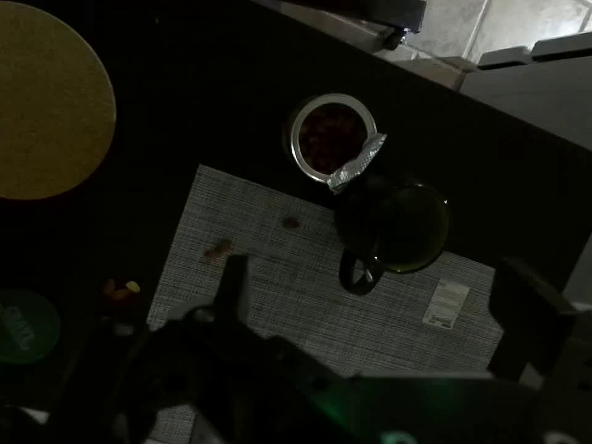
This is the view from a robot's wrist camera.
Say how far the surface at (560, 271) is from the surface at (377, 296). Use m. 0.252 metres.
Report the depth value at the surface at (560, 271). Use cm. 60.4 centimetres.
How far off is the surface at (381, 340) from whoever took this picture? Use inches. 22.8 inches.
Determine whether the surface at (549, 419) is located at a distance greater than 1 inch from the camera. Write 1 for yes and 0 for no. 1
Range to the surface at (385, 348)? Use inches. 22.9 inches.
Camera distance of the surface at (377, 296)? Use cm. 56.2 centimetres.
